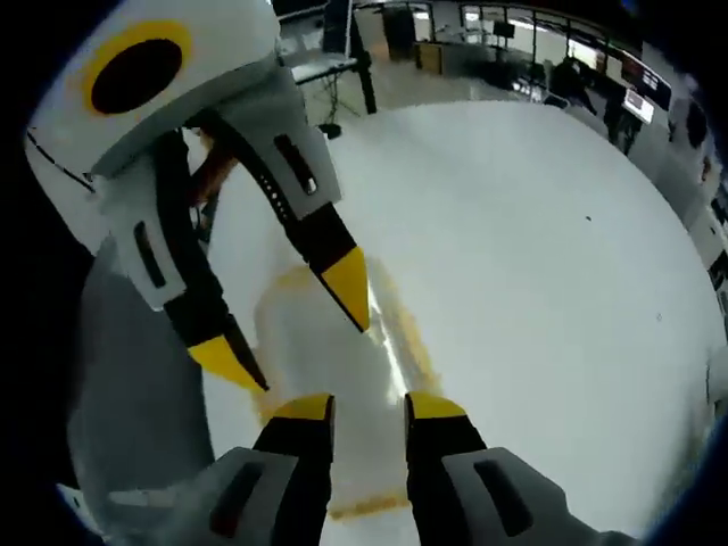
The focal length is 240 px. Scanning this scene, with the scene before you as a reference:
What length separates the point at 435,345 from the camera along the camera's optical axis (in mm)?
211

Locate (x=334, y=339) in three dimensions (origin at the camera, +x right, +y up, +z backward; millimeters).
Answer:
(-32, -58, -228)

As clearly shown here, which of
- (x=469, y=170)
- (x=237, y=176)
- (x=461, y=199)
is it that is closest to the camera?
(x=461, y=199)

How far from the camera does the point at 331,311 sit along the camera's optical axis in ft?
0.803

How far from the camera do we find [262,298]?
0.876ft

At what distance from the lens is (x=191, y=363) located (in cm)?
24.3

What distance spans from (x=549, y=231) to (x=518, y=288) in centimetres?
11.8

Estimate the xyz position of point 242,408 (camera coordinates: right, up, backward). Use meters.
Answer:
(-0.131, -0.135, -0.201)

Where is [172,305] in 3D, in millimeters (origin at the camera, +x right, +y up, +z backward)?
(-82, -11, -76)

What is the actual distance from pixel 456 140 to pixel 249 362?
487mm

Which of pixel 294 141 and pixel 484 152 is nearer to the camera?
pixel 294 141

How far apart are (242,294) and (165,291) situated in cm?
21.7

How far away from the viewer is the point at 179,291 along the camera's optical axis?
0.076 meters

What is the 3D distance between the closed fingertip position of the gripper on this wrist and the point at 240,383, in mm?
79

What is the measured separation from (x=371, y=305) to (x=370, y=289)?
0.73 inches

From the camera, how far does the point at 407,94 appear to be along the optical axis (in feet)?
7.874

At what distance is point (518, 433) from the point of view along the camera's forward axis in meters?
0.152

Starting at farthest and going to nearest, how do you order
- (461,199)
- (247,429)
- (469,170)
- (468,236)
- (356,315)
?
(469,170) > (461,199) > (468,236) > (247,429) > (356,315)

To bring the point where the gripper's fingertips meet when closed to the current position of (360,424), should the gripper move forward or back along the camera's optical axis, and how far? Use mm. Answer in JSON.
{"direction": "forward", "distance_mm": 56}

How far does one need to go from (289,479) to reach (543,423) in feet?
0.754

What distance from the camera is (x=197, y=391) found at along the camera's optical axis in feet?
0.745

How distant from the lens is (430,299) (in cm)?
23.5

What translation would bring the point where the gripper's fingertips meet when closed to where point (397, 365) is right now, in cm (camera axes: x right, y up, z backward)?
(1.6, -2.2, -7.9)

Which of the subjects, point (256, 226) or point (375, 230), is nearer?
point (375, 230)

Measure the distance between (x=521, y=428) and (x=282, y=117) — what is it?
0.894 ft

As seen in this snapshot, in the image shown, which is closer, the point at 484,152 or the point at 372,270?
the point at 372,270

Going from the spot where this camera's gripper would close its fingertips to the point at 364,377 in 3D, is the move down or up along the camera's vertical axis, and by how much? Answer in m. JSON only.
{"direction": "down", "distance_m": 0.033}
